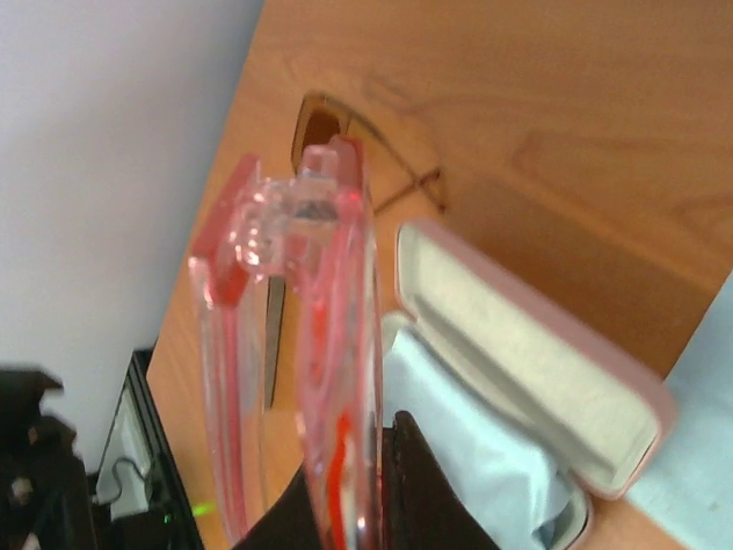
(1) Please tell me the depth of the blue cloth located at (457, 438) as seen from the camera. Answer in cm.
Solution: ~24.9 cm
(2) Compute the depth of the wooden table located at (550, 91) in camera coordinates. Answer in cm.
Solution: ~25.0 cm
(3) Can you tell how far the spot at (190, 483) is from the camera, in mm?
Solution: ~543 mm
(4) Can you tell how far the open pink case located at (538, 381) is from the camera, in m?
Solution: ~0.227 m
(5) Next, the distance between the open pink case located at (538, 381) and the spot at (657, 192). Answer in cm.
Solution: ~10.4 cm
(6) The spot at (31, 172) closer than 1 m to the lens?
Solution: Yes
